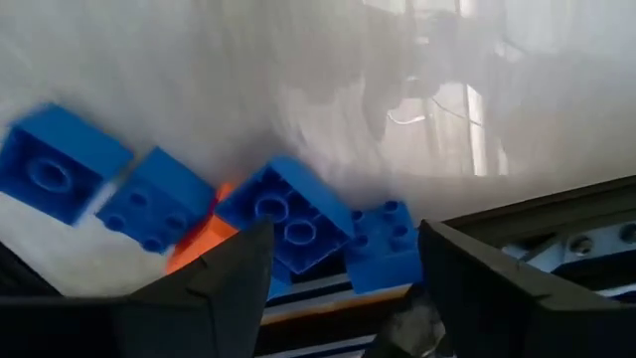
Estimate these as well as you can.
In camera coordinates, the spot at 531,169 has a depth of 5 in.
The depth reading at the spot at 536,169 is 5 in.
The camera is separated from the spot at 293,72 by 5 in.
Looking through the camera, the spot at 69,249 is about 6 in away.
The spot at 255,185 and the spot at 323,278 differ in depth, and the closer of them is the spot at 255,185.
